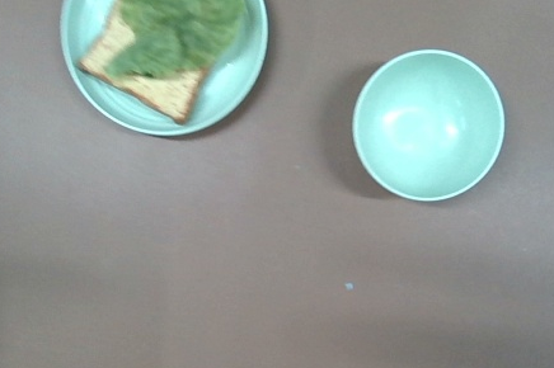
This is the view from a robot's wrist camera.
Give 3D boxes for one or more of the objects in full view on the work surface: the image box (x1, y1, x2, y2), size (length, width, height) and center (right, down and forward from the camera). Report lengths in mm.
- mint green bowl: [353, 49, 504, 202], [136, 134, 42], [142, -53, 483] mm

